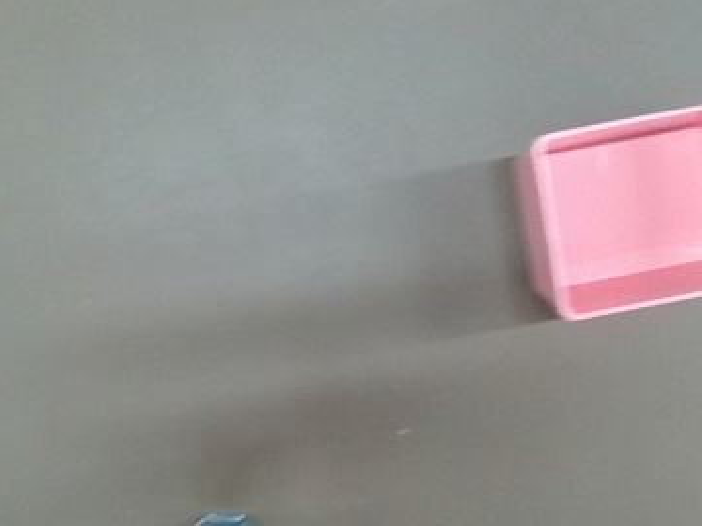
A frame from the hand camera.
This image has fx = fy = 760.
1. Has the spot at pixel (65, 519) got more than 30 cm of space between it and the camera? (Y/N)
Y
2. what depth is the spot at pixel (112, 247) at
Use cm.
49.6 cm
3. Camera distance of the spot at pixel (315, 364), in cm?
51.1 cm
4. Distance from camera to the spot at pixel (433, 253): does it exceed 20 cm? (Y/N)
Y
